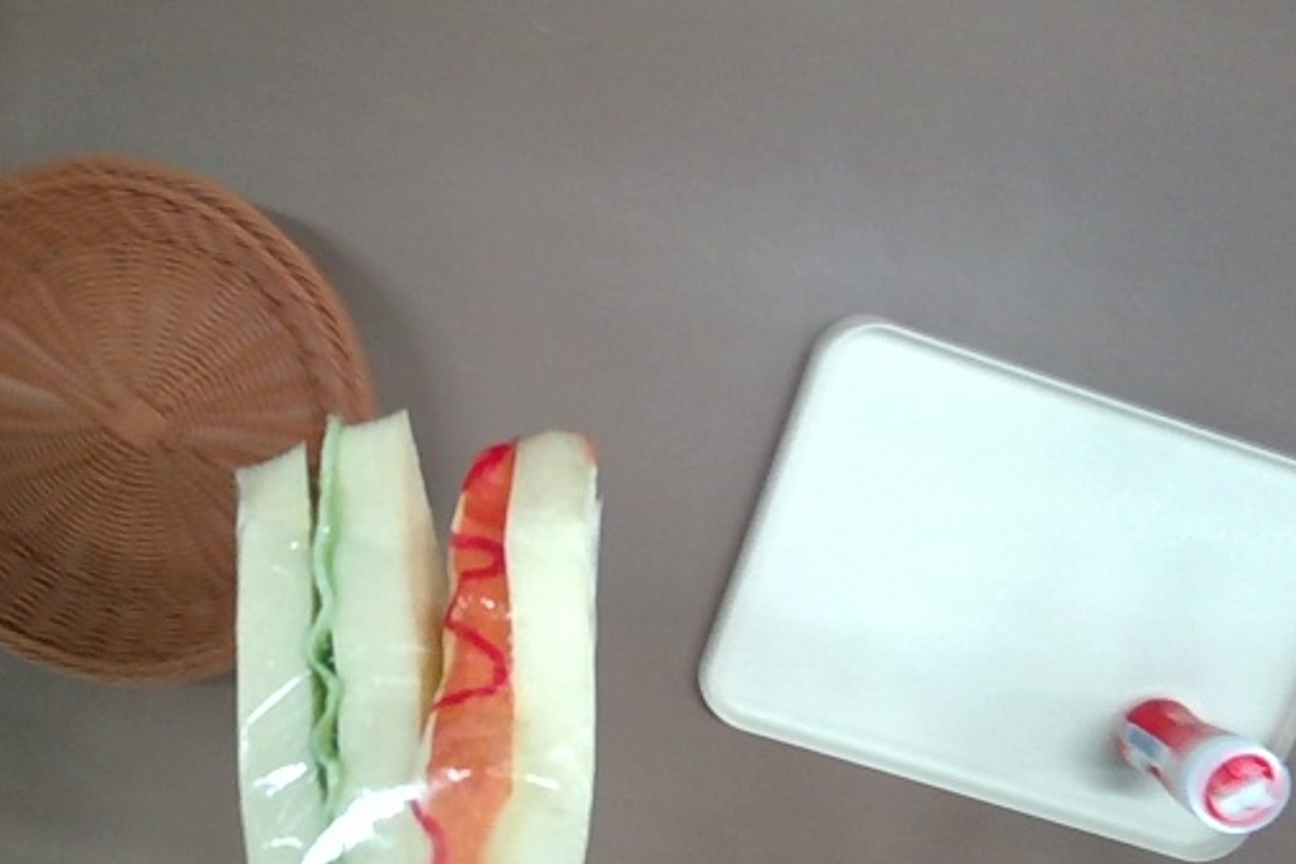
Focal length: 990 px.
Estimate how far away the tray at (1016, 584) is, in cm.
62.6
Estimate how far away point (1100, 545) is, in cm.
61.4
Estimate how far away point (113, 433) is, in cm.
58.6
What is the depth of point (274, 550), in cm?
14.4
